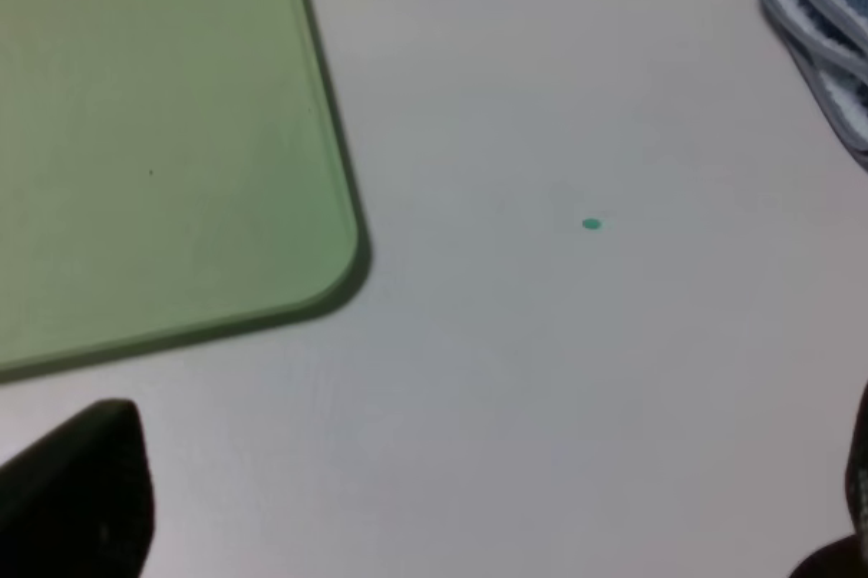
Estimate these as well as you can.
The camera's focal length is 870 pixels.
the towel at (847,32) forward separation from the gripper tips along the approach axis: 324 mm.
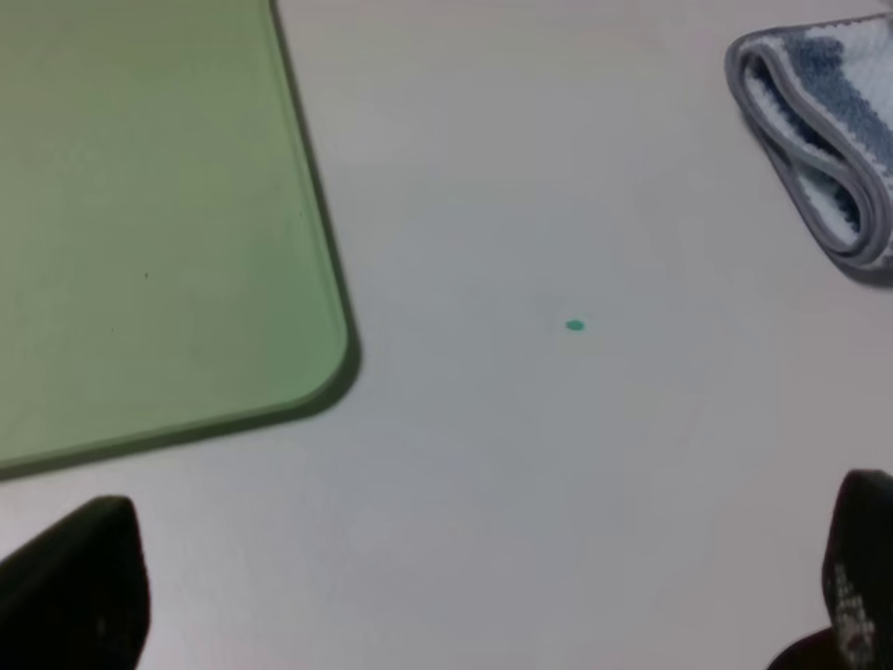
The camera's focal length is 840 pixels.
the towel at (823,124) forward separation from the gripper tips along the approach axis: 326 mm.
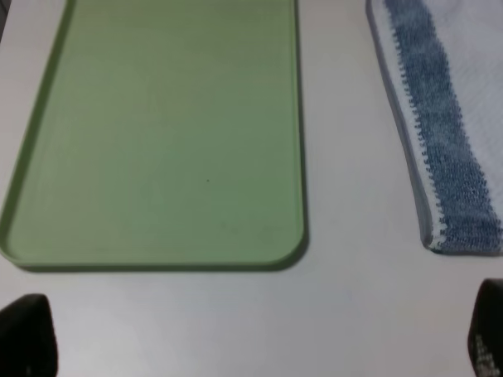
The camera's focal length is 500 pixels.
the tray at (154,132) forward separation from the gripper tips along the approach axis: 365 mm.
